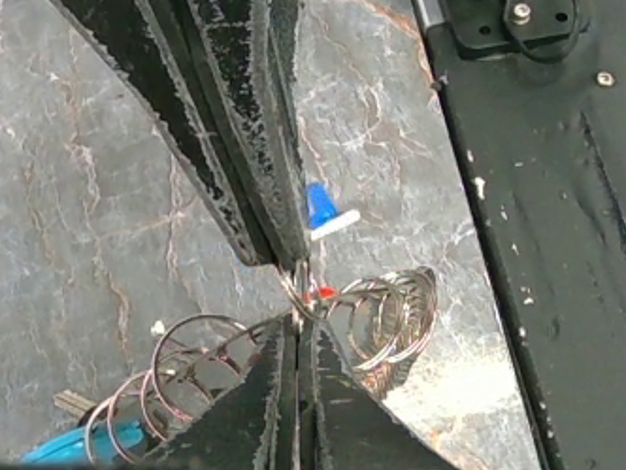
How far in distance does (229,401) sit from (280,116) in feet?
0.143

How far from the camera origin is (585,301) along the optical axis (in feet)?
1.056

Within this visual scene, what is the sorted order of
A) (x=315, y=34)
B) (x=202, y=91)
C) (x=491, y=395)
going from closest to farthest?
(x=202, y=91), (x=491, y=395), (x=315, y=34)

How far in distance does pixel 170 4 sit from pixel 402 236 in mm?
255

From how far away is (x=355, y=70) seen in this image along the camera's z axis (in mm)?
383

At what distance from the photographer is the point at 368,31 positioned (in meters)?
0.394

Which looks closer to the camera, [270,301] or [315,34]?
[270,301]

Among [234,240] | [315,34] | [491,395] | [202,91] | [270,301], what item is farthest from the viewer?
[315,34]

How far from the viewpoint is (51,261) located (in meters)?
0.346

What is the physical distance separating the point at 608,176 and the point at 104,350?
0.799 ft

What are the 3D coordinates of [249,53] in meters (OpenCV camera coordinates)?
(-0.009, -0.025, 0.102)

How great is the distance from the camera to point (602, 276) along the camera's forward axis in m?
0.326

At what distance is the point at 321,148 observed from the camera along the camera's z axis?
364 millimetres

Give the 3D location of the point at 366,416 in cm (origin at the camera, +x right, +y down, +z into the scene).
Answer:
(0.7, 2.4, 9.7)

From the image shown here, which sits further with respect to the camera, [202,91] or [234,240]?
[234,240]

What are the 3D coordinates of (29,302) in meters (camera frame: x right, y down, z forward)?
(-0.130, 0.031, 0.337)

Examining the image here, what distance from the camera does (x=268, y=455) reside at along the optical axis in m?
0.083

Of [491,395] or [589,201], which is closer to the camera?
[491,395]

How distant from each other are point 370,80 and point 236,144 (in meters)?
0.278

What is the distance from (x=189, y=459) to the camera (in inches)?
3.12

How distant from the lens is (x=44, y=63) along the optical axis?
0.396 m

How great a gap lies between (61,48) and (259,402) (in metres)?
0.349

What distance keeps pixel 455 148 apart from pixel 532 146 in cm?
3.7
